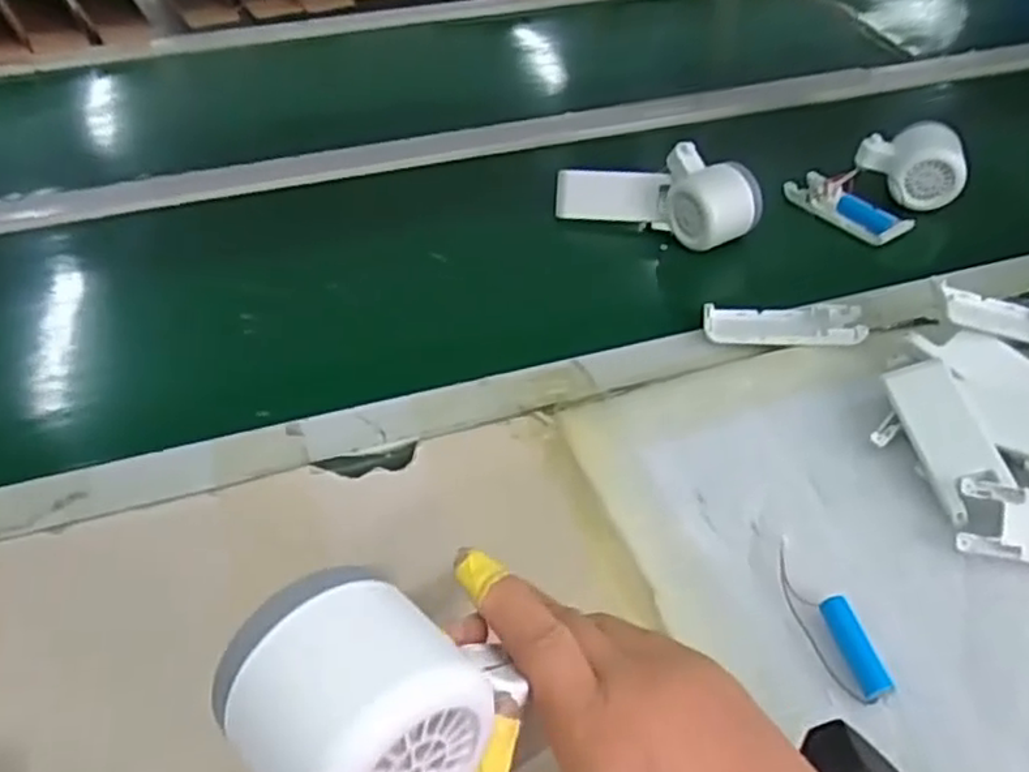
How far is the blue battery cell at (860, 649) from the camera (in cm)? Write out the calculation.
Endpoints: (828, 596), (881, 696)
Physical size ≈ 5.5 cm
Size in pixels = √((881 - 828)² + (696 - 596)²) = 113 px
Focal length ≈ 850 px
Depth = focal length · physical size / size in pixels = 850 · 5.5 / 113 = 41.4 cm
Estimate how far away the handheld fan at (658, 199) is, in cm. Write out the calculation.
Endpoints: (559, 171), (759, 219)
Physical size ≈ 16.2 cm
Size in pixels = √((759 - 559)² + (219 - 171)²) = 206 px
Depth = focal length · physical size / size in pixels = 850 · 16.2 / 206 = 66.8 cm
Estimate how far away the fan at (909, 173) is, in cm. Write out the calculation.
Endpoints: (807, 212), (955, 131)
Physical size ≈ 13.6 cm
Size in pixels = √((955 - 807)² + (212 - 131)²) = 169 px
Depth = focal length · physical size / size in pixels = 850 · 13.6 / 169 = 68.4 cm
